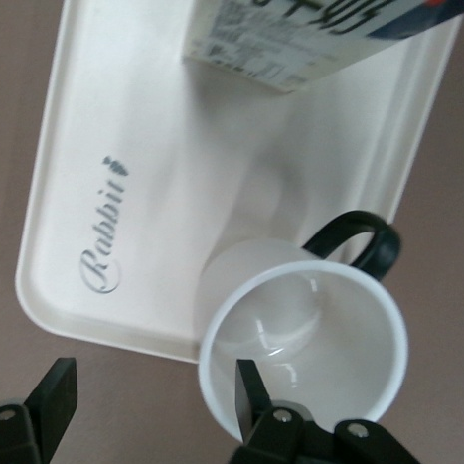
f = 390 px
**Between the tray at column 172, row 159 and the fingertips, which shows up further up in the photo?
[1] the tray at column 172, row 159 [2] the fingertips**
1

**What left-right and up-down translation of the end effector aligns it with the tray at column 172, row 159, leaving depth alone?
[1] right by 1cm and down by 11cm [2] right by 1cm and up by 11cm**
2

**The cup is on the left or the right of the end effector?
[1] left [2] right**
2

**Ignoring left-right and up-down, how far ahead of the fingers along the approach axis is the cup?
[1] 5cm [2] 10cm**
2

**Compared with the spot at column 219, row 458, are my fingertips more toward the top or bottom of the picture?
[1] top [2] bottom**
1

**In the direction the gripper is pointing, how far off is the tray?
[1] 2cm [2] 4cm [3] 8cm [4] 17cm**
3

